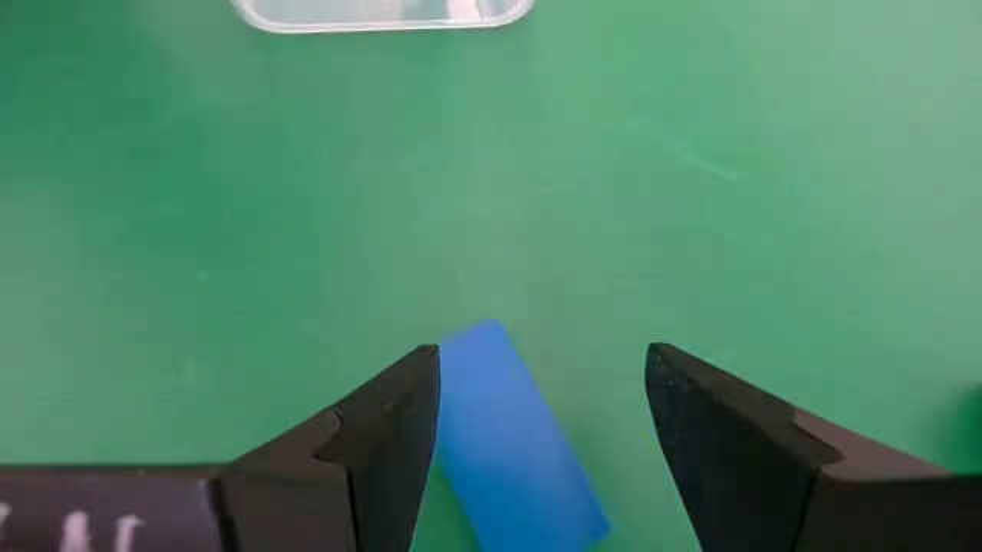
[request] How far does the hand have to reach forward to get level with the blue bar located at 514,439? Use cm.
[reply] 0.6cm
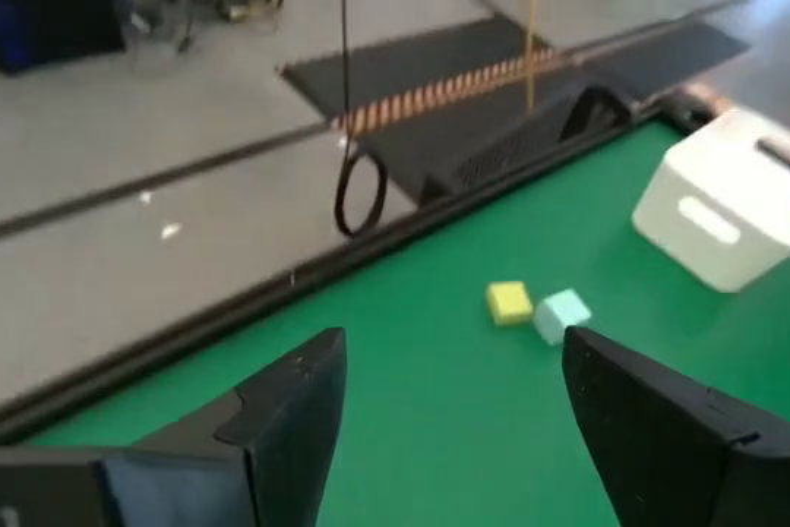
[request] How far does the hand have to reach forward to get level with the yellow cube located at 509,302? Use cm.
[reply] 25.6cm
